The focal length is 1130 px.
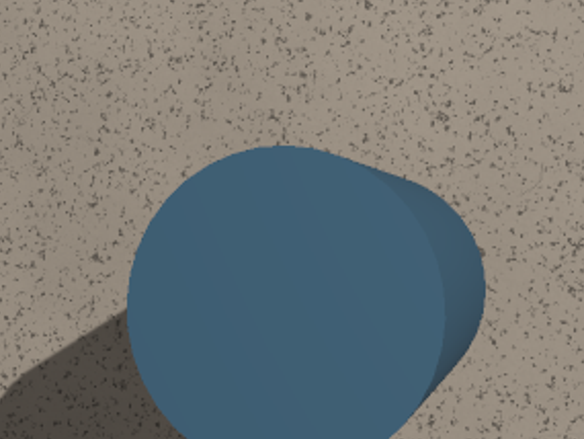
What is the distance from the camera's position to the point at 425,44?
9.09 inches

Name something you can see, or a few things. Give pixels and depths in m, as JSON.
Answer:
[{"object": "cylinder", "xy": [300, 306], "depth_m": 0.159}]

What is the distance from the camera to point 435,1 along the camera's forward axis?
0.756 feet

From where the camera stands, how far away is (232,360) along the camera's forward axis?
0.161 meters

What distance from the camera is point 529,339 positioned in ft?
0.739

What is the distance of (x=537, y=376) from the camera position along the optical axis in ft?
0.738

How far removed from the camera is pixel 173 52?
24.4cm

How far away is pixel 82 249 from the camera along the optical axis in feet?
0.814

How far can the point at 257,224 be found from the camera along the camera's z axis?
16.0cm
